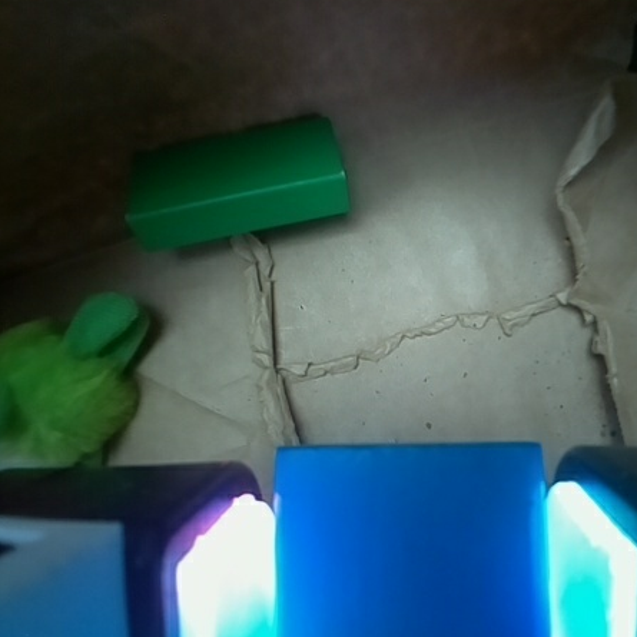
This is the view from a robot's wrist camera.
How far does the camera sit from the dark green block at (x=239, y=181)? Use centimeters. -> 14 cm
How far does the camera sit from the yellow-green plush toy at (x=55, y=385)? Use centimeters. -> 13 cm
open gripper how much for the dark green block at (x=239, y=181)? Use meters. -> 0.03 m
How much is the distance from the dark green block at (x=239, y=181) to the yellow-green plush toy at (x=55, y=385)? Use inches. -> 3 in
